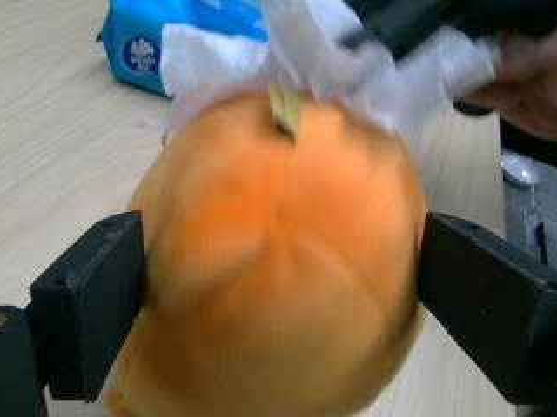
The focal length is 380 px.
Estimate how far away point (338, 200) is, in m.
0.095
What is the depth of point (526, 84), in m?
0.182
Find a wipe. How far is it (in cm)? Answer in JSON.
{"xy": [216, 65], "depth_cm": 12.1}
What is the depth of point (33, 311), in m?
0.064
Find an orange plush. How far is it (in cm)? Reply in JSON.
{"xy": [277, 324], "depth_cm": 7.7}
